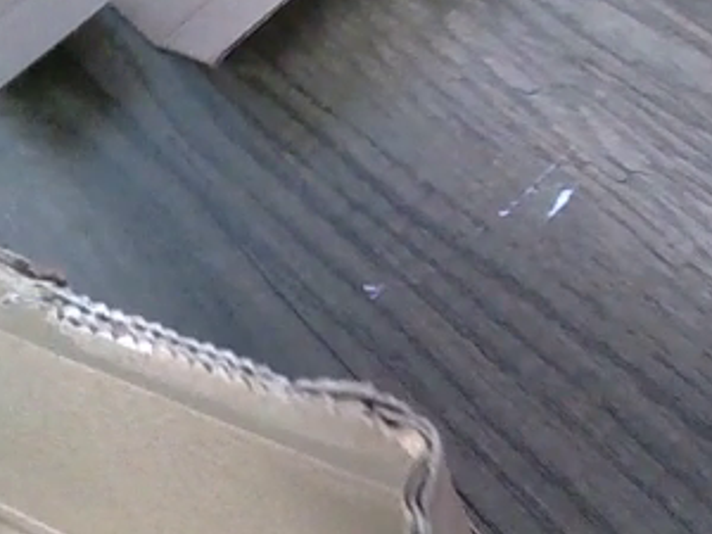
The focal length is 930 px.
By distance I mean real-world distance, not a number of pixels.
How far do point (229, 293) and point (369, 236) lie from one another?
0.048 m

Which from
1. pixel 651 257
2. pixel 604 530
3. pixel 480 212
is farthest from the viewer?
pixel 480 212

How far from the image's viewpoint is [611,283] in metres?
0.267

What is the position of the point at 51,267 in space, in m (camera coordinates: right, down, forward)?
(-0.101, 0.001, 0.326)

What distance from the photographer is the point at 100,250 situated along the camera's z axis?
32.3cm

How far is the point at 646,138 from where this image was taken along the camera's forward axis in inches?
11.20

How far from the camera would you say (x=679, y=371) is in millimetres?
251

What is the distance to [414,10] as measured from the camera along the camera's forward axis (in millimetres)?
331

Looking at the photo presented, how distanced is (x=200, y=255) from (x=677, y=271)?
0.152 metres

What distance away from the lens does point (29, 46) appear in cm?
34.3

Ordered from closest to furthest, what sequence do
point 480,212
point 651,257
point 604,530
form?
point 604,530 → point 651,257 → point 480,212

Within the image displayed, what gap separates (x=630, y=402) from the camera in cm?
25.1

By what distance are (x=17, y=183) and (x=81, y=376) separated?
0.226 metres

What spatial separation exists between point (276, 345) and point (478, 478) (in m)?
0.076

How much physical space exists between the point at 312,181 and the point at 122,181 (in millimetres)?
69

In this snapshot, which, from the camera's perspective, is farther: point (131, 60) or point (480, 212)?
point (131, 60)

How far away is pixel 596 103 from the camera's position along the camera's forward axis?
0.968 ft

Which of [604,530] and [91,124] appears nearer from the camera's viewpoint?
[604,530]

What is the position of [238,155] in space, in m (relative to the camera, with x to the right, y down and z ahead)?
(-0.039, -0.037, 0.324)

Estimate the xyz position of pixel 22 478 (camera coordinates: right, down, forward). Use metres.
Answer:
(-0.071, 0.046, 0.209)

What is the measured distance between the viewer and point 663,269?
265mm

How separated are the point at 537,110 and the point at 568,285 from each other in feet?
0.209
